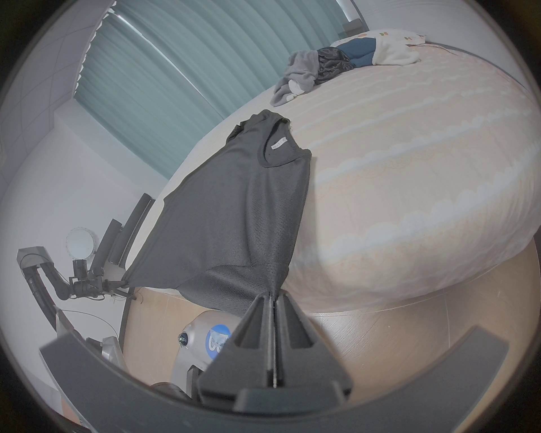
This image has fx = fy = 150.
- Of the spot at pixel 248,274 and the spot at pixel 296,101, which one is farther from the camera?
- Of the spot at pixel 296,101 and the spot at pixel 248,274, the more distant from the viewpoint is the spot at pixel 296,101.
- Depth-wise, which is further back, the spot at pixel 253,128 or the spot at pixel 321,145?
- Of the spot at pixel 253,128 and the spot at pixel 321,145, the more remote from the camera is the spot at pixel 253,128.
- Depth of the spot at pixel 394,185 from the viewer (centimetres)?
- The camera sees the spot at pixel 394,185 at a depth of 10.0 cm.
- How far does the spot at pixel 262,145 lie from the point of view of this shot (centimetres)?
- The image puts the spot at pixel 262,145 at a depth of 25.0 cm.
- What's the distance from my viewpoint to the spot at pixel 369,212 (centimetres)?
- As far as I can tell, the spot at pixel 369,212 is 10.4 cm from the camera.
